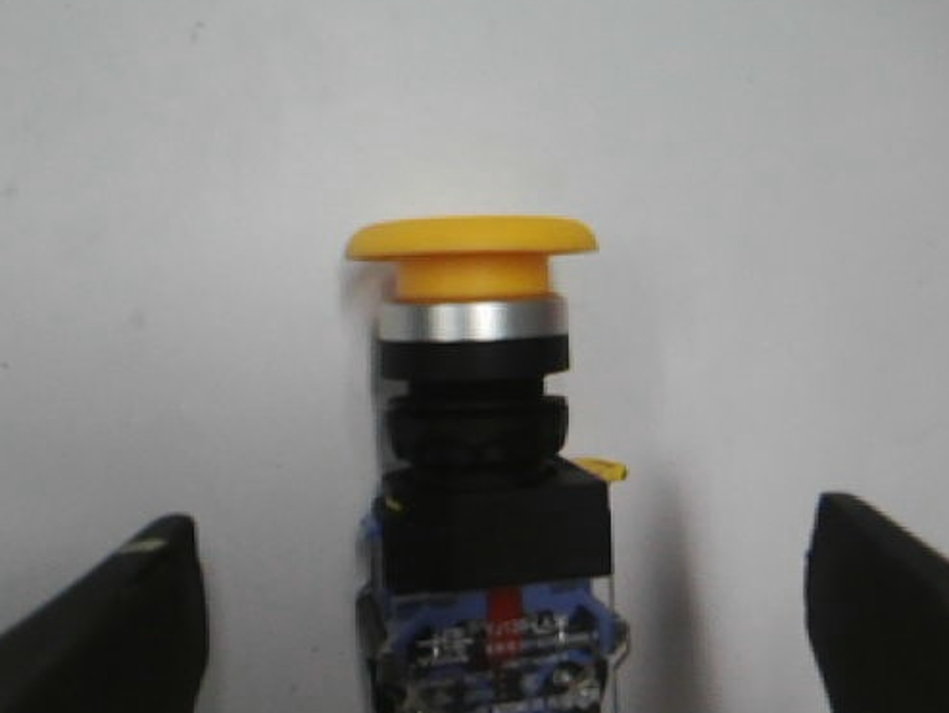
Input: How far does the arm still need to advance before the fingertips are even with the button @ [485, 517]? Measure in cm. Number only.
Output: 0.6
